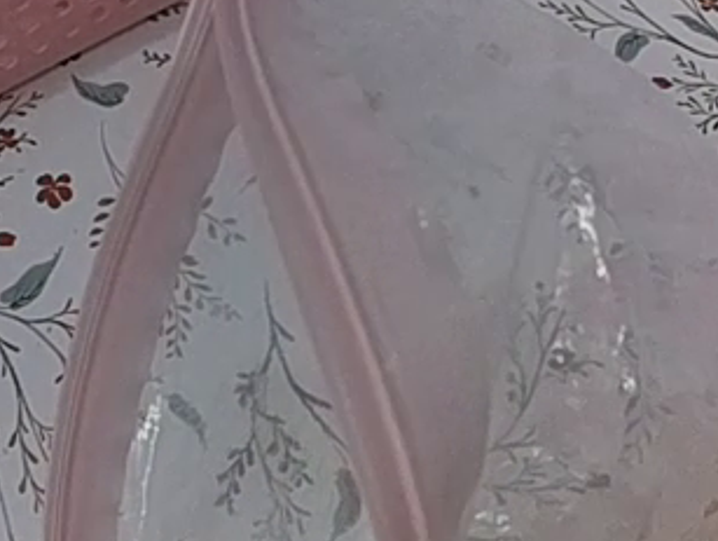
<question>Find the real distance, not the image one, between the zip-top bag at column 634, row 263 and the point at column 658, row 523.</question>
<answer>About 10.5 cm, straight-line.</answer>
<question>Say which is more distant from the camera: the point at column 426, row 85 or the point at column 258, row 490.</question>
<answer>That's the point at column 426, row 85.</answer>
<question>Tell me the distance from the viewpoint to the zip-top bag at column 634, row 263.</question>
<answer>Maybe 31.1 cm.</answer>
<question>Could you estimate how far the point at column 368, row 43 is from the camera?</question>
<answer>The camera is 34.6 cm from the point at column 368, row 43.</answer>
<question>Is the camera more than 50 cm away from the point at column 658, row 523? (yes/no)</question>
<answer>No.</answer>
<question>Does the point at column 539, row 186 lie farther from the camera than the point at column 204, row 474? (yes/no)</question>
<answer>Yes.</answer>
